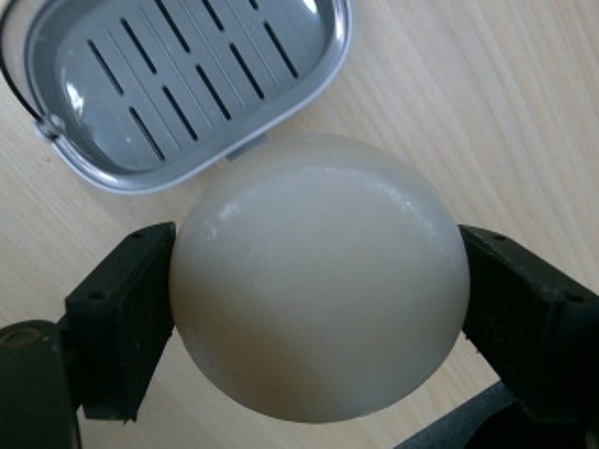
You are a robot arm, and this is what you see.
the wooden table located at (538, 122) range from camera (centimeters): 24.0
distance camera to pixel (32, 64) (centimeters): 15.8
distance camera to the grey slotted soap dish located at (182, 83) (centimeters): 18.0
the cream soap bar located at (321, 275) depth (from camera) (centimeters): 7.9
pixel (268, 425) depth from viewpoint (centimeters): 27.4
